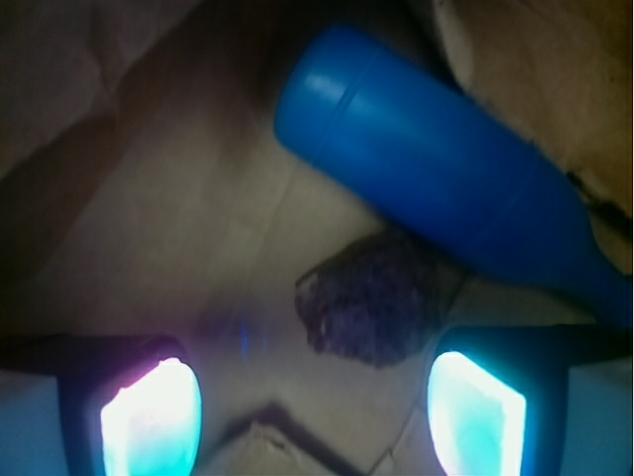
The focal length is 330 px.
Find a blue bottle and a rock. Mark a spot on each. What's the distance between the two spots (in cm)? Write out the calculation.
Blue bottle: at (446, 169), depth ≈ 7.5 cm
Rock: at (372, 297), depth ≈ 8.2 cm
Offset in the image plane ≈ 3.5 cm
Depth offset = 8.2 − 7.5 = 0.7 cm
Total distance = √(offset in the image plane² + depth offset²) = √(3.5² + 0.7²) = 3.6 cm
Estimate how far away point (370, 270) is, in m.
0.08
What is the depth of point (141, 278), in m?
0.10
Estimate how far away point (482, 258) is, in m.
0.08
